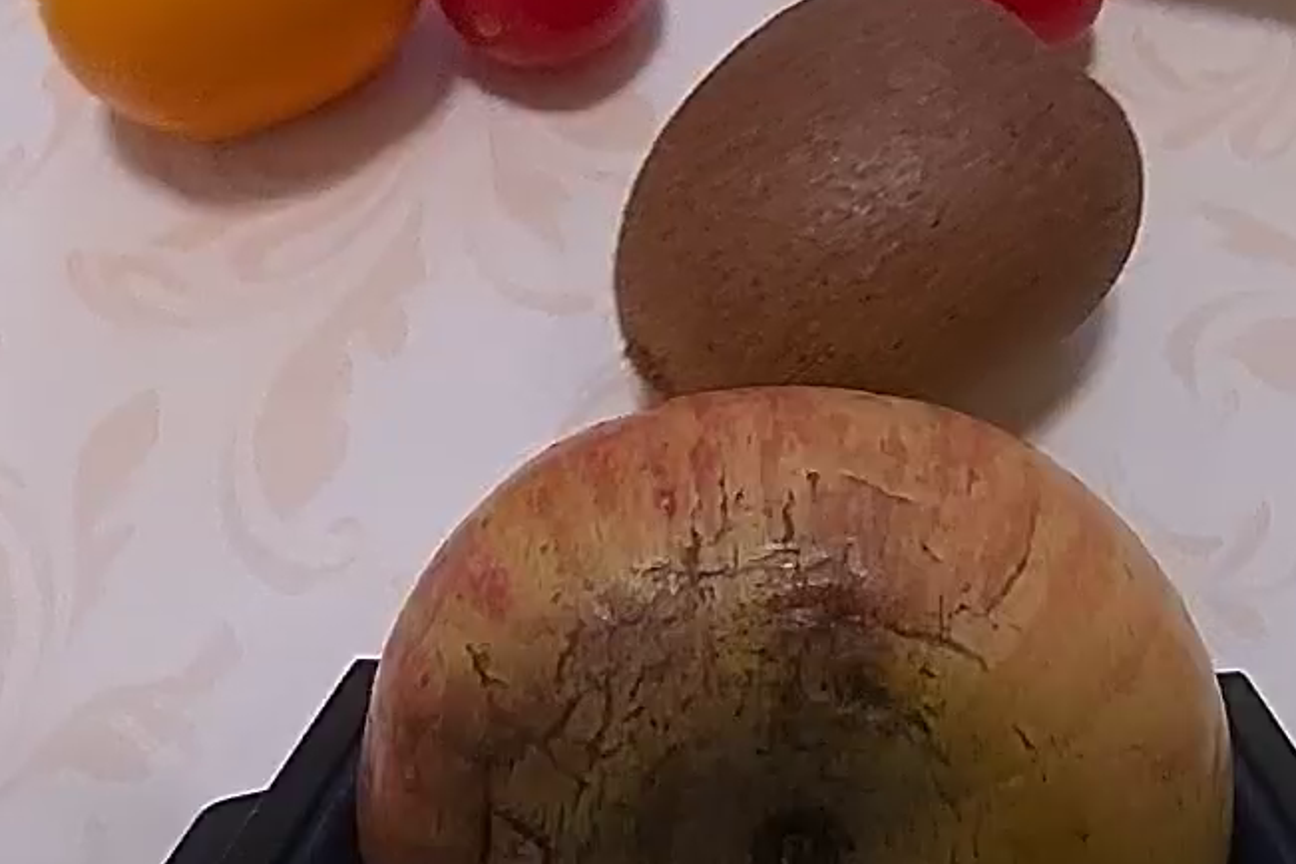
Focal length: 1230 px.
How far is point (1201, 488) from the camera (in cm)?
15.3
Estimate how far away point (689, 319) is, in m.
0.129
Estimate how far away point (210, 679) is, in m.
0.131
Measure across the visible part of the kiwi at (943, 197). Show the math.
Real size: about 5.7 cm
Endpoints: (637, 173), (1141, 214)
Size in the image = sqrt((1141 - 637)^2 + (214 - 173)^2) = 506 px
